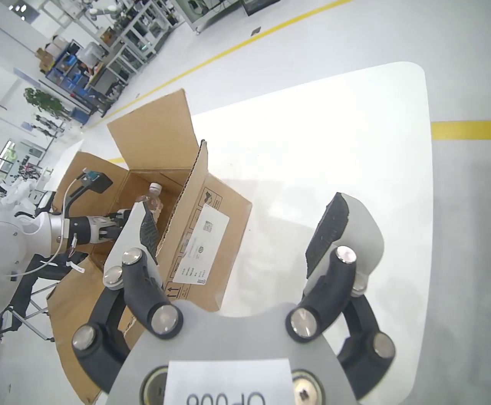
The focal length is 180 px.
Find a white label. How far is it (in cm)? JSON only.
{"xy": [196, 262], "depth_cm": 29.1}
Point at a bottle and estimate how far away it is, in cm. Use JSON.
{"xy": [154, 197], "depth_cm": 46.7}
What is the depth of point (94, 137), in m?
3.551
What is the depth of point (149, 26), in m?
3.806
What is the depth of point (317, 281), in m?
0.074
